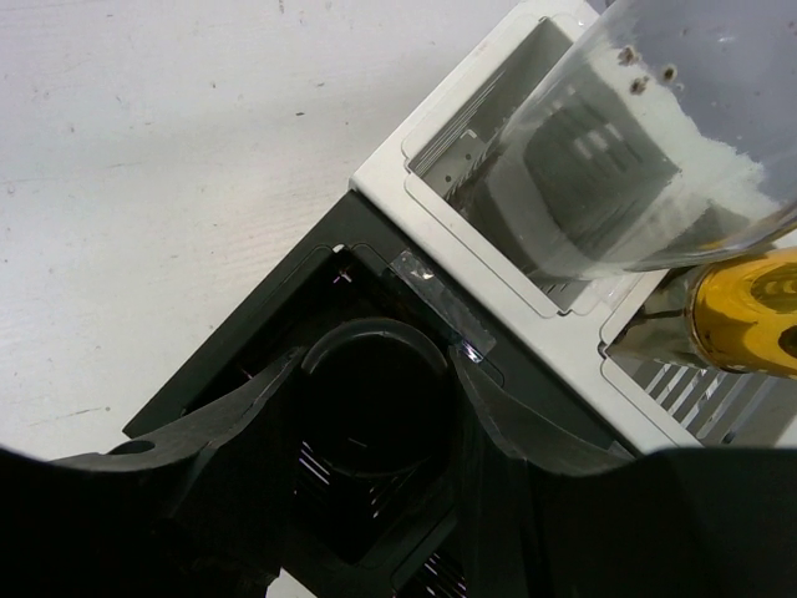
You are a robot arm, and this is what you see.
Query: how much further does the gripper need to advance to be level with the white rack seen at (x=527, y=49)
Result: Approximately 4.0 in
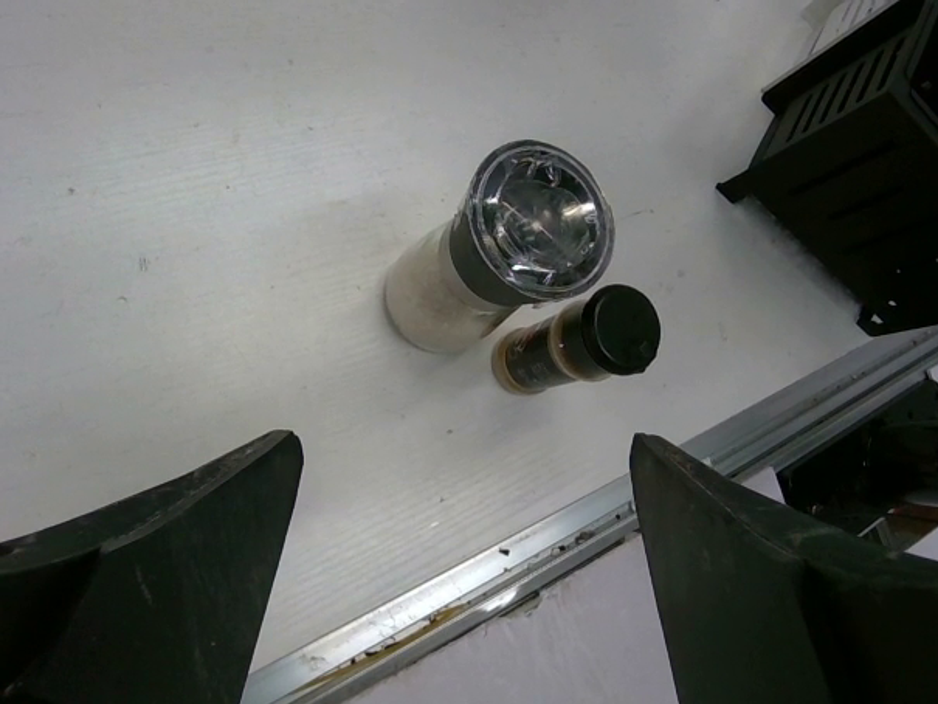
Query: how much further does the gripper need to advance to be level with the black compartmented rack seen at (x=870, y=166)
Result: Approximately 10.1 in
